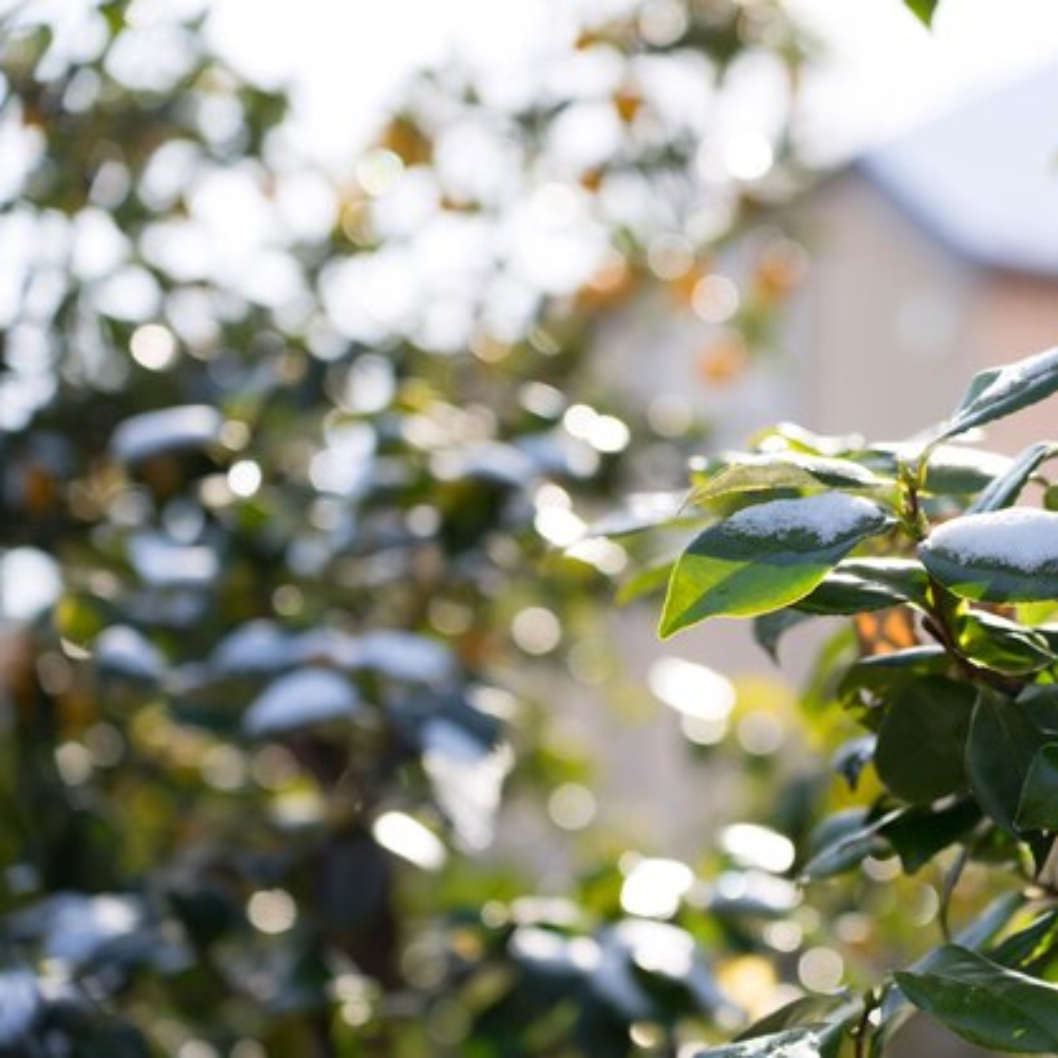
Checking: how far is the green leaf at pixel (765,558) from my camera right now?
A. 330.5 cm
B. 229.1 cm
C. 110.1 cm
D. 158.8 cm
C
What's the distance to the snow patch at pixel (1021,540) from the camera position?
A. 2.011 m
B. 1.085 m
B
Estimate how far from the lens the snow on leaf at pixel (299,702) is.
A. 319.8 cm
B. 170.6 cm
B
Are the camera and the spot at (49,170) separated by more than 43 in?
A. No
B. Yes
B
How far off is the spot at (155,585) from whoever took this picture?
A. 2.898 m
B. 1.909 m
B
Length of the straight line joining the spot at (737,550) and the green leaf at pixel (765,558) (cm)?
1.0 cm.
